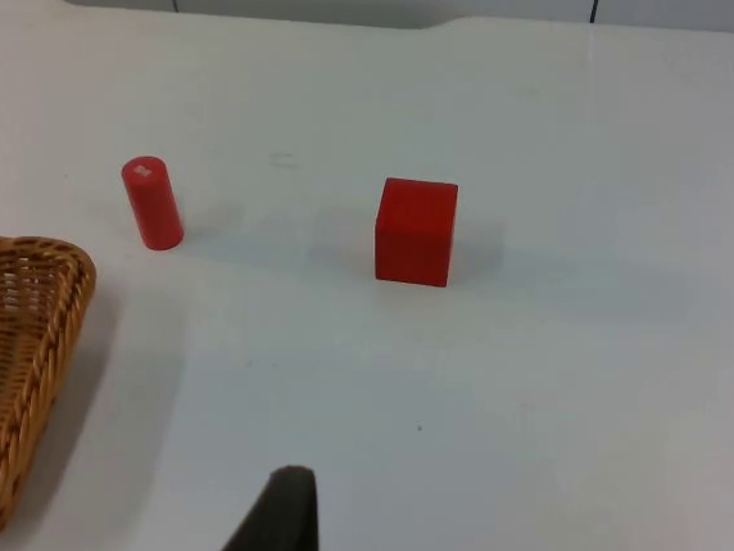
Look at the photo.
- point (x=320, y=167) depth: 605 millimeters
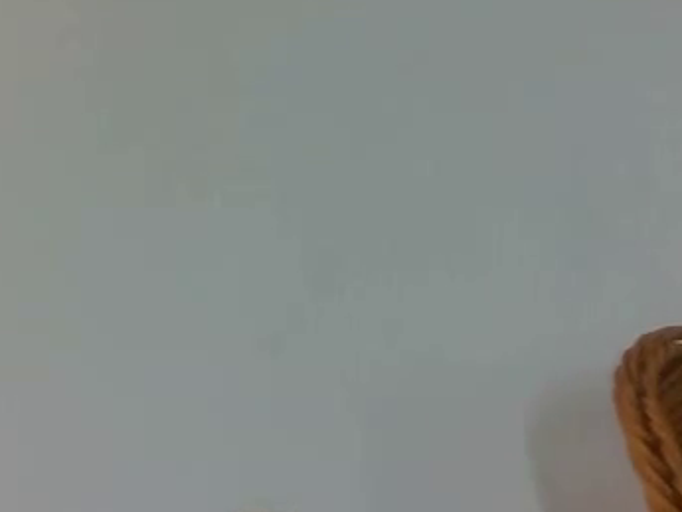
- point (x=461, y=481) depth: 491 millimeters
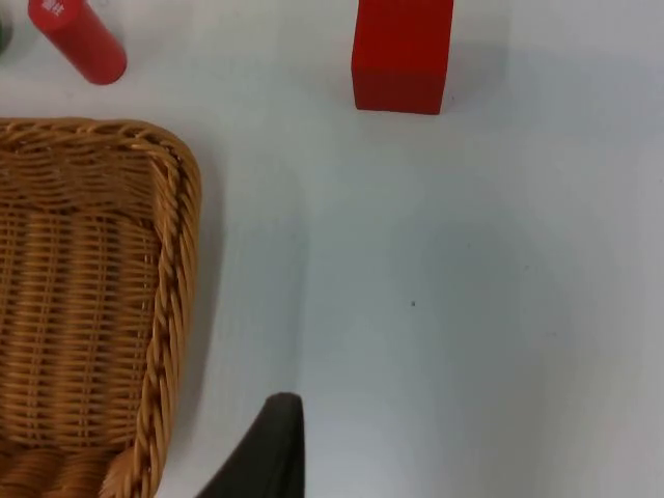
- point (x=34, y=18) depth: 327 millimeters
